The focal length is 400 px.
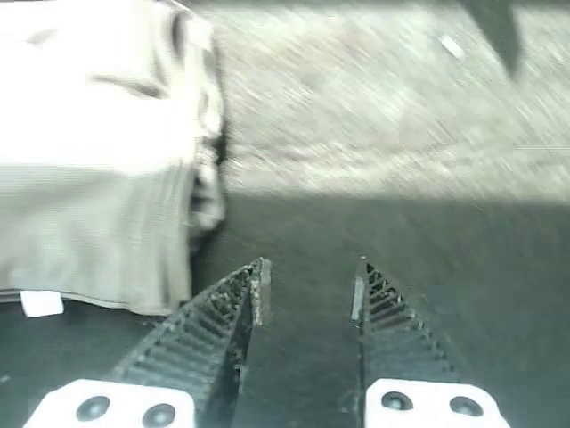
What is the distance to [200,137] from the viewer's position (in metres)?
0.211

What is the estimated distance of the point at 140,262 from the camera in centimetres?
21.7

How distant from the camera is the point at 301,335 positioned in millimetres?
224

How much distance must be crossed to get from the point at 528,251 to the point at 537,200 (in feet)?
0.092

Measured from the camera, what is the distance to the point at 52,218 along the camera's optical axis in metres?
0.210

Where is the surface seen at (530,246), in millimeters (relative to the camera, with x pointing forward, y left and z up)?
(217, -127, -17)

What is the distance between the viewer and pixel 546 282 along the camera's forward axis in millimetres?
219

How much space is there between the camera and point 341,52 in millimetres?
206

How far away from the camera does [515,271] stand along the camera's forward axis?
21.9 cm

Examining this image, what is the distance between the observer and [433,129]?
210mm

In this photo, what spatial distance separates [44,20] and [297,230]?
0.548 feet

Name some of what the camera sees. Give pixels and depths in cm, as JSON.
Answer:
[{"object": "folded shirt", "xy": [99, 151], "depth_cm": 20.6}]

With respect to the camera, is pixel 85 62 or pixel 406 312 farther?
pixel 85 62

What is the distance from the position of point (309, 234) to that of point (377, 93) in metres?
0.082

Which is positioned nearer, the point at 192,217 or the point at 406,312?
the point at 406,312

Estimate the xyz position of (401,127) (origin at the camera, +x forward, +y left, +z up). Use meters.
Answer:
(0.210, -0.056, 0.046)

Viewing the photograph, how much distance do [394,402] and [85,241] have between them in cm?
18.8
